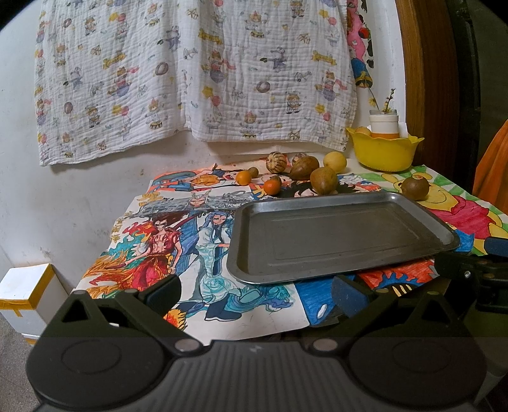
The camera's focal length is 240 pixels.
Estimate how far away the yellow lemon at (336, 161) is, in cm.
58.0
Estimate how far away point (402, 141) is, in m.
0.454
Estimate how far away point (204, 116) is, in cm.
50.3
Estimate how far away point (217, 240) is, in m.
0.324
